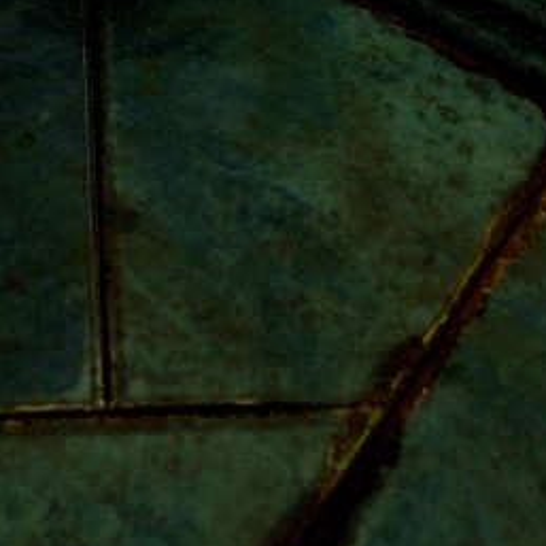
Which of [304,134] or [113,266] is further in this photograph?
[304,134]

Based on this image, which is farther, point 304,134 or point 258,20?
point 258,20

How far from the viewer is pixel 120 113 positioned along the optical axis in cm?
230

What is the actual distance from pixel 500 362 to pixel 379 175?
713 mm

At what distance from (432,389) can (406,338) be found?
16cm

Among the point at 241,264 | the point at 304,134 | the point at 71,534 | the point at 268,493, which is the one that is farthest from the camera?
the point at 304,134

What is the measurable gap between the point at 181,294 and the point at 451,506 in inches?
35.4

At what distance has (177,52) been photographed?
98.5 inches

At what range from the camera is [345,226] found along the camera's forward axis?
7.32 feet

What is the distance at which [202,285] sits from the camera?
2.03 m

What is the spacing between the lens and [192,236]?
2109 mm

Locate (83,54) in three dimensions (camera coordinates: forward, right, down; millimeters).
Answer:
(2415, -714, -825)

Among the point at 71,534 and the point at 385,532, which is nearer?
the point at 71,534

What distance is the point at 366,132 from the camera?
8.06ft

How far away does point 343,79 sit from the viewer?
2.58 m

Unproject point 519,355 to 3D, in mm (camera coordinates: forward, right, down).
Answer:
(2112, 704, 226)

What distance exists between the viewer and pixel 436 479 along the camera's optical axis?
1.89 m

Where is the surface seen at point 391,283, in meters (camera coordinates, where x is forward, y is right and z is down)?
(2.16, 0.35, 0.02)

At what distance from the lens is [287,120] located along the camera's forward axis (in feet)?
7.95

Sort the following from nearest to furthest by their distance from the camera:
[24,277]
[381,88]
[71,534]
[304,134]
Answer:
[71,534]
[24,277]
[304,134]
[381,88]

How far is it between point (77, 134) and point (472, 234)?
1.36 meters

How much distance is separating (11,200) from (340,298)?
1064 millimetres

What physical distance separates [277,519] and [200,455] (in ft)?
0.78
